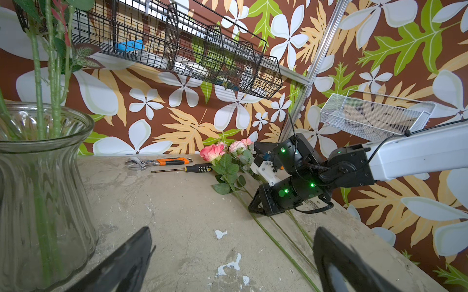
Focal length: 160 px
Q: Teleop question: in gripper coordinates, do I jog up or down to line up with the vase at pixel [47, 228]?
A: down
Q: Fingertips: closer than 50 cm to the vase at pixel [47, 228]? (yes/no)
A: yes
